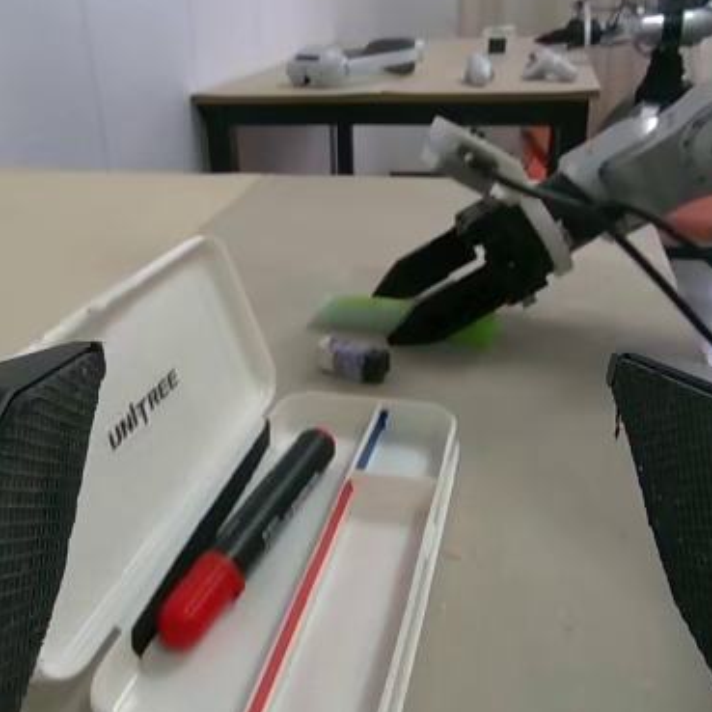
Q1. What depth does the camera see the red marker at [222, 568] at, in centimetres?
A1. 26

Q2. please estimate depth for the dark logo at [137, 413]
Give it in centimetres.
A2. 28

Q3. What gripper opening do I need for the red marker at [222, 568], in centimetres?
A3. 2

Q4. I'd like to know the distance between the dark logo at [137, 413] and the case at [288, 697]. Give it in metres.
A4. 0.11

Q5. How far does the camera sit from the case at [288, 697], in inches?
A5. 9

